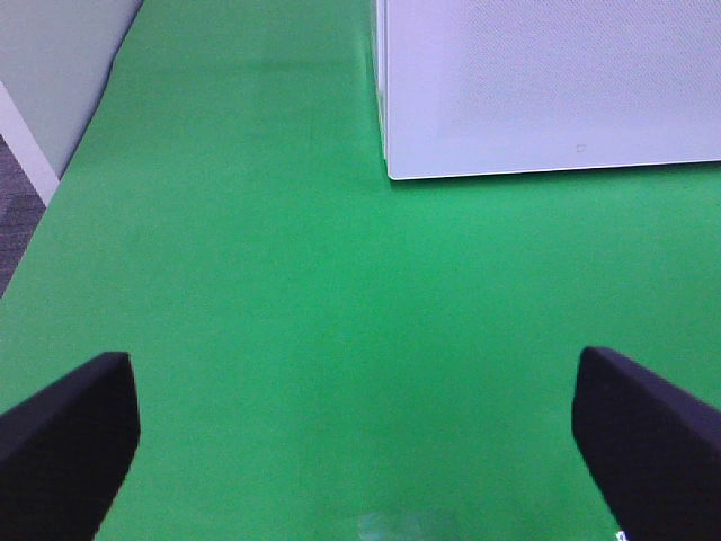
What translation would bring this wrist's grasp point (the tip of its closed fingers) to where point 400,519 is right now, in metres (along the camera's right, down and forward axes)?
(0.026, 0.135, 0.221)

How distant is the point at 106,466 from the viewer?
0.107m

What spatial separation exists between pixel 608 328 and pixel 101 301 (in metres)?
0.411

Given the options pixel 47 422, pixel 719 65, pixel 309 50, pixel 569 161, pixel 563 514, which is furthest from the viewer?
pixel 309 50

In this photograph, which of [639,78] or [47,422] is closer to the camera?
[47,422]

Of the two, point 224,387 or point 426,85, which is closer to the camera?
point 224,387

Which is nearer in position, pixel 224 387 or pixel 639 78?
pixel 224 387

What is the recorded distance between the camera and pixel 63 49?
64.7 cm

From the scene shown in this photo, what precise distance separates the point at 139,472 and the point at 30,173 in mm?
388

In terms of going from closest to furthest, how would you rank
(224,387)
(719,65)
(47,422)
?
(47,422)
(224,387)
(719,65)

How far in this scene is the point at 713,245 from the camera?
1.590 feet

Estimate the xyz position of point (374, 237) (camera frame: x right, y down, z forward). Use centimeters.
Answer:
(1.5, -0.8, 51.1)

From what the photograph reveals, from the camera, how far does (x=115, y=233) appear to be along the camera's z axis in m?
0.530

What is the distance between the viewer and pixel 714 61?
0.471m

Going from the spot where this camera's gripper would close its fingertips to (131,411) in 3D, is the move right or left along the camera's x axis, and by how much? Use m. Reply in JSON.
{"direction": "left", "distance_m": 0.048}

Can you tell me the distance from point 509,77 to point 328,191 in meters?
0.200

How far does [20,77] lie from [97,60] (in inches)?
7.63

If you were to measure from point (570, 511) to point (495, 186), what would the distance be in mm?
305

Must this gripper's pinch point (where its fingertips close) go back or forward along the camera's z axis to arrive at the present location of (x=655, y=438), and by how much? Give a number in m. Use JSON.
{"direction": "back", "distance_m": 0.027}

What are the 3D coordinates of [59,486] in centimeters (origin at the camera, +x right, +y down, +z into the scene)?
(-4.9, 3.9, 9.2)

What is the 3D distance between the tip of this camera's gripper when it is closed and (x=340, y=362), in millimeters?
306

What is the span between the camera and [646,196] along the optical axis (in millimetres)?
531

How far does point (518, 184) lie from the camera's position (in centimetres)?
55.2

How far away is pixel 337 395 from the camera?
0.402 m

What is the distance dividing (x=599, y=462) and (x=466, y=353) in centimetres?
31.4

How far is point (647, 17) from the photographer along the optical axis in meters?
0.442

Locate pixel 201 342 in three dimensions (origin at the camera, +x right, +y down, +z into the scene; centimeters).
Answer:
(-12.4, 7.6, 44.0)
